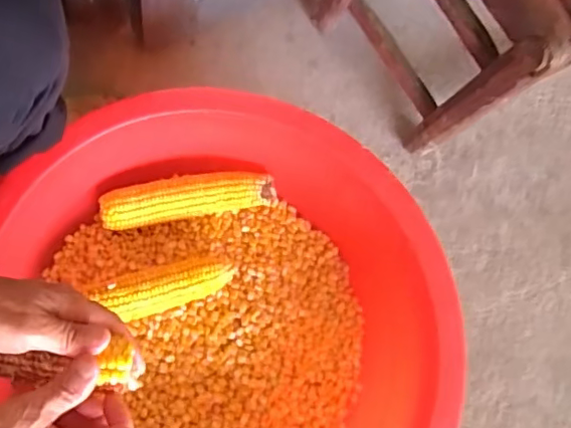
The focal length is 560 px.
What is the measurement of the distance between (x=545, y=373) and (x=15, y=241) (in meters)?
0.673

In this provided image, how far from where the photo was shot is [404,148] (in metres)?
0.818

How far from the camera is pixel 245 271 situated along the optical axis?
2.302 feet

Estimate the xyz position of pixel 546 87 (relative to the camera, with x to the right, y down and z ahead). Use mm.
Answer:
(368, -186, 896)

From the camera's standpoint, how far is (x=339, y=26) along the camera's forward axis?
85.1 centimetres

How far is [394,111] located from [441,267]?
296 mm

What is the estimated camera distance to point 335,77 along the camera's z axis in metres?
0.843

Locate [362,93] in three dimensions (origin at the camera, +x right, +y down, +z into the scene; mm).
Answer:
(103, -177, 848)

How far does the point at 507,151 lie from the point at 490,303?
0.727ft

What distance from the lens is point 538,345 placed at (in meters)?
0.800

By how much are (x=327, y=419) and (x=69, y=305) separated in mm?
404

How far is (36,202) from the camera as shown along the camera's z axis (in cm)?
56.2

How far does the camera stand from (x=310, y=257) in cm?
74.1

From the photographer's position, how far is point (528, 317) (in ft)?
2.639

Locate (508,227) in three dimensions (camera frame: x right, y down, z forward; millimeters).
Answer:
(291, 17, 830)

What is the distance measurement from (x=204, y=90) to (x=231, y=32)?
8.43 inches

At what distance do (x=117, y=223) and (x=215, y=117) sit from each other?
176 millimetres

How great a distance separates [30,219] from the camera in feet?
1.846

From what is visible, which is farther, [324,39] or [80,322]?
[324,39]
